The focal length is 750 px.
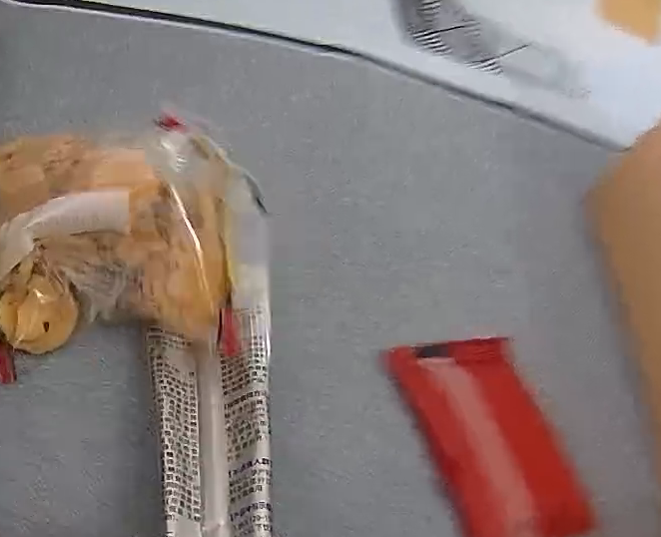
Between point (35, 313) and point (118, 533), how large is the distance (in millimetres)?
66

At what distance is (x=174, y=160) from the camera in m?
0.185

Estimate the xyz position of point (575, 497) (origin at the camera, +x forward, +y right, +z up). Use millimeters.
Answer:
(240, 87, -76)

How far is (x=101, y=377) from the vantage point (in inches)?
8.29

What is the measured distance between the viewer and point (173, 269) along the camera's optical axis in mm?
179

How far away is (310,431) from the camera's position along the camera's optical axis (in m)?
0.224

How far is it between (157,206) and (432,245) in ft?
0.457

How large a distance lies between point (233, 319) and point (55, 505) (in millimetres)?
72

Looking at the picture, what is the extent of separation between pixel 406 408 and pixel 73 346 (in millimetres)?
109

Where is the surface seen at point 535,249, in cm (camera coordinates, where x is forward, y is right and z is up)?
(31.6, 8.9, 1.0)

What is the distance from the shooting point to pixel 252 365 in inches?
6.60

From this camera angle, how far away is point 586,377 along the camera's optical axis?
0.930 feet

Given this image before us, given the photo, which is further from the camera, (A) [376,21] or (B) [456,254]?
(A) [376,21]

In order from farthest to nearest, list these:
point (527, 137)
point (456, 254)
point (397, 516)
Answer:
point (527, 137), point (456, 254), point (397, 516)

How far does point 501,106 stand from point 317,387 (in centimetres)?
20.6

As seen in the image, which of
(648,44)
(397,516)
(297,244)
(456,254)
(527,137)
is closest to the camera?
(397,516)

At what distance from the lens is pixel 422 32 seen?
15.43 inches

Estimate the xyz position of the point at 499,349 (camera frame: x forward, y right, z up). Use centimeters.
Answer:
(27.0, 6.3, -2.9)

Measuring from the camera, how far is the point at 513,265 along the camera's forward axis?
0.999ft

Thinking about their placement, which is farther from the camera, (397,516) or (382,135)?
(382,135)

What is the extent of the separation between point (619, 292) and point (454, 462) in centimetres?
13.7

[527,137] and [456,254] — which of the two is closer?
[456,254]

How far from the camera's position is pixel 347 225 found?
0.282 m
